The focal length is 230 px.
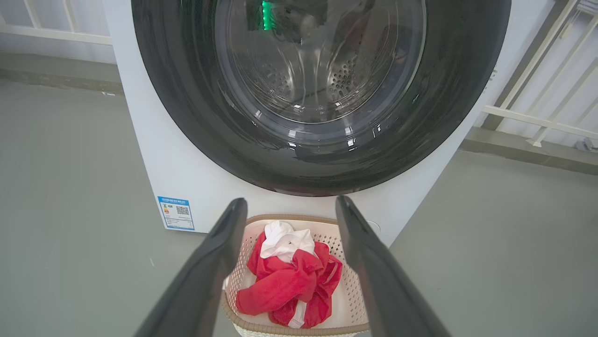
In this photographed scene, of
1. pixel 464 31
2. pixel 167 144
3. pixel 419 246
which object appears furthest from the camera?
pixel 419 246

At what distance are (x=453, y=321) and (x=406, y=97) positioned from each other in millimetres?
563

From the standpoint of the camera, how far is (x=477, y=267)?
701 millimetres

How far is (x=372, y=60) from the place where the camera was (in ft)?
1.198

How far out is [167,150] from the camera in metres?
0.425

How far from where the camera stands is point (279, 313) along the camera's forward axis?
43.0cm

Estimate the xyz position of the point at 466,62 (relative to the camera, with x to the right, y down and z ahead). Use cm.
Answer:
(24.0, -16.8, 31.8)

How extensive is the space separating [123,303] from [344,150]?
1.675ft

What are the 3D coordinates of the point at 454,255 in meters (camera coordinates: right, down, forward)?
(0.499, 0.245, 0.717)

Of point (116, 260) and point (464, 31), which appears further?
point (116, 260)

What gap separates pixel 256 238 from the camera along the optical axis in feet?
1.558

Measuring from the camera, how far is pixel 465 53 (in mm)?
312

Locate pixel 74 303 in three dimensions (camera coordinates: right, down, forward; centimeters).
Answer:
(-41.8, 23.0, 39.3)

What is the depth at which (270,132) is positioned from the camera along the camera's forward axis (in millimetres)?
402

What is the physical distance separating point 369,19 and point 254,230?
1.370 ft

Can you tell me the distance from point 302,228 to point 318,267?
114 millimetres

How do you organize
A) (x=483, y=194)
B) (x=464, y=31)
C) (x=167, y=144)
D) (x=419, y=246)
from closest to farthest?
(x=464, y=31), (x=167, y=144), (x=419, y=246), (x=483, y=194)

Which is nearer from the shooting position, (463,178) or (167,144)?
(167,144)

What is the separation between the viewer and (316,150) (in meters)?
0.421

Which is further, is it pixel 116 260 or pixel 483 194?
pixel 483 194

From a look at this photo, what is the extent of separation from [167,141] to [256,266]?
295 millimetres

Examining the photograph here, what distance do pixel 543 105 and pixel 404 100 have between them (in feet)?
4.901

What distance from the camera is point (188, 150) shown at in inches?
16.73
